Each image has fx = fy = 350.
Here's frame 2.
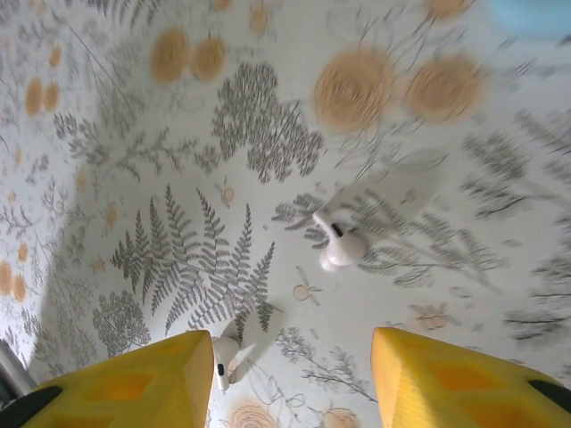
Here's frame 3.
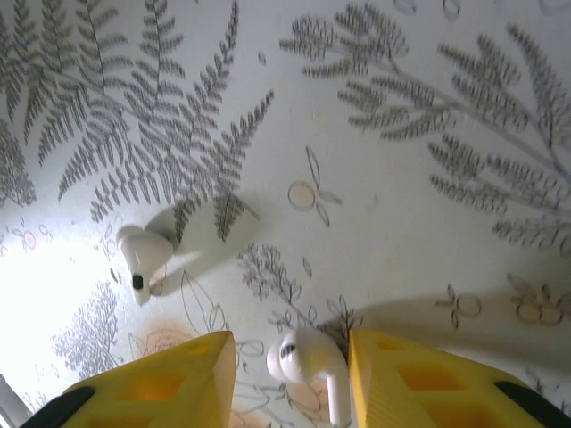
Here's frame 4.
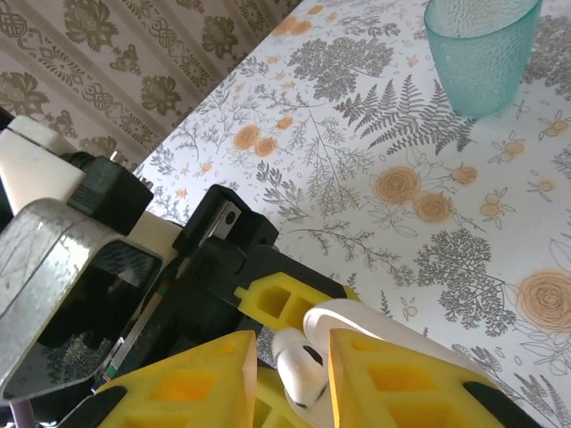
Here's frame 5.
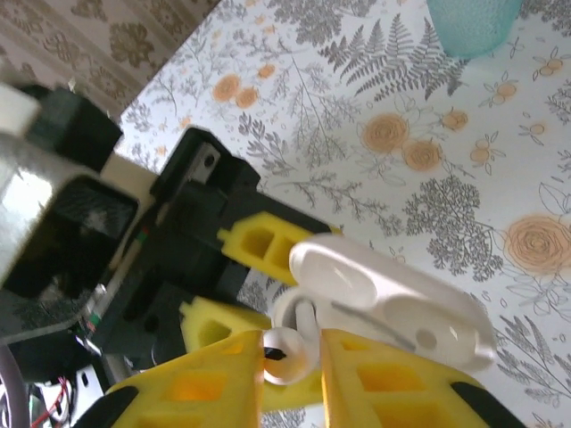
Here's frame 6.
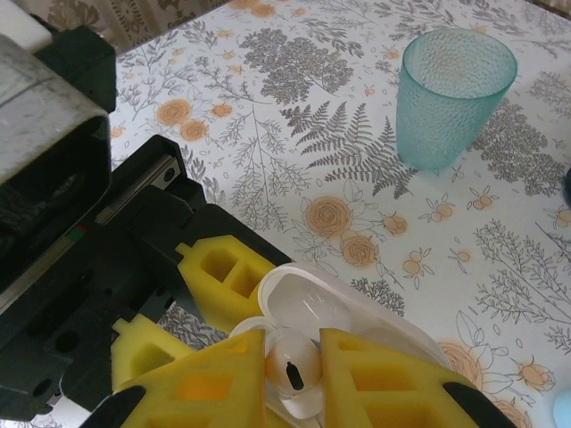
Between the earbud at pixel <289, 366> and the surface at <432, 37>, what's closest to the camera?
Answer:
the earbud at pixel <289, 366>
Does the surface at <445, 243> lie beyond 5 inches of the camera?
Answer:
yep
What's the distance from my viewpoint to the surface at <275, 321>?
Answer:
4.1 inches
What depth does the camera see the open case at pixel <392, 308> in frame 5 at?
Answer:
3.7 inches
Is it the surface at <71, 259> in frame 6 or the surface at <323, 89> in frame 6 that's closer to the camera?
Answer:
the surface at <71, 259> in frame 6
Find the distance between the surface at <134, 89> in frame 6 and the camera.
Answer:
16.4 inches
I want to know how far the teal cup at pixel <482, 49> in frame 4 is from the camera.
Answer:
9.6 inches
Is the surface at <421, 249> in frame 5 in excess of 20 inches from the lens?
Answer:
nope
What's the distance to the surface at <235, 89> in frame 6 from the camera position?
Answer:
15.7 inches
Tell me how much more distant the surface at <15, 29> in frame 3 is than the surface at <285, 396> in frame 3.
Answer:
1.1 inches
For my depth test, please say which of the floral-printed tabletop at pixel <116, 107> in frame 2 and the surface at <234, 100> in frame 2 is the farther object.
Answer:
the floral-printed tabletop at pixel <116, 107> in frame 2
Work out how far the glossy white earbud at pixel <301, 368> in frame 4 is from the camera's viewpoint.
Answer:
4.4 inches
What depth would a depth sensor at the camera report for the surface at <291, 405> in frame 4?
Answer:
4.4 inches
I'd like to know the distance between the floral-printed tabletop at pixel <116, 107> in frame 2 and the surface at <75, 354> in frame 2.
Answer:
8.5 inches
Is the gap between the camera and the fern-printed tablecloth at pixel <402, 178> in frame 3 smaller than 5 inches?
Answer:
yep
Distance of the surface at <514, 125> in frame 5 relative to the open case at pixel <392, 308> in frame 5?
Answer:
9.6 inches
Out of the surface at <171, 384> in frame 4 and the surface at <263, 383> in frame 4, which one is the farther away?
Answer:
the surface at <263, 383> in frame 4
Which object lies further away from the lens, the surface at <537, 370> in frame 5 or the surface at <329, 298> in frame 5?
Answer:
the surface at <537, 370> in frame 5
